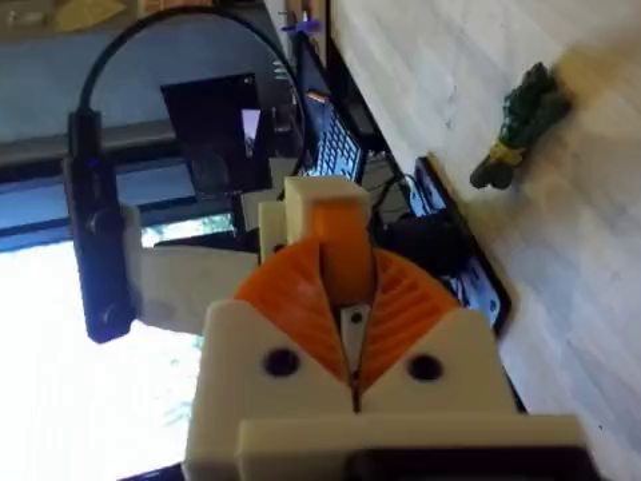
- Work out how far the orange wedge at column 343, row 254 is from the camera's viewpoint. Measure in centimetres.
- Approx. 18.7 centimetres.
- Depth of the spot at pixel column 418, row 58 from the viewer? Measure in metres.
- Approx. 0.492 metres.
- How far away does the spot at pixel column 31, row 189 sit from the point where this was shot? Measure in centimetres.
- Approx. 288.8 centimetres.
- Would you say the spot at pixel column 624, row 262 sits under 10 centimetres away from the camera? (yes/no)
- No.
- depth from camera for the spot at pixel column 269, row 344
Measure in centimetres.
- Approx. 15.4 centimetres.
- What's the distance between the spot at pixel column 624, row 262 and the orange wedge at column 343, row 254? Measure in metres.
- Approx. 0.176 metres.
